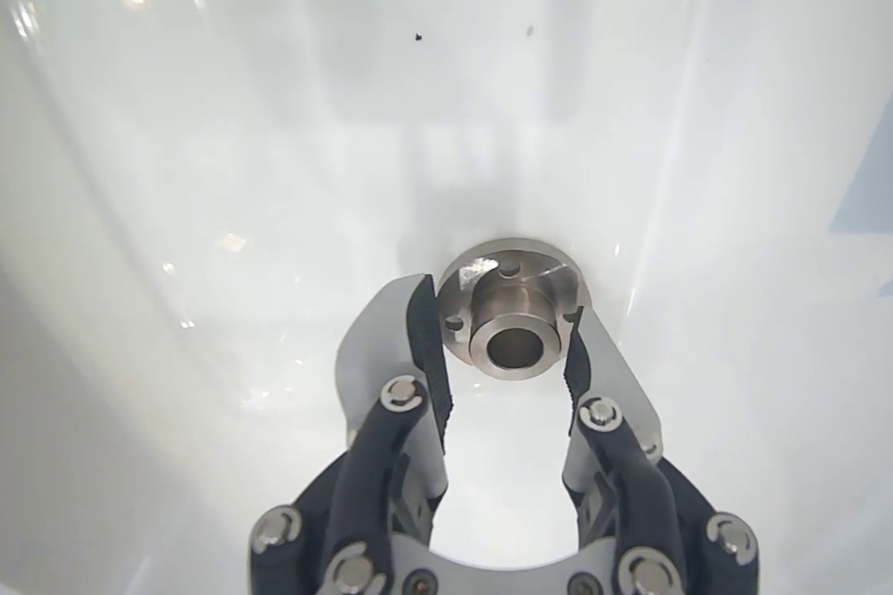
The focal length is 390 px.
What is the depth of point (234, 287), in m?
0.135
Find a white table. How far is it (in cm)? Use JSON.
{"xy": [237, 126], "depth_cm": 10.3}
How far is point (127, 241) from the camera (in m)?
0.123
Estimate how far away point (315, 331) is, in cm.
14.9
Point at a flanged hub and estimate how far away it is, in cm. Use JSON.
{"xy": [511, 316], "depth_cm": 12.1}
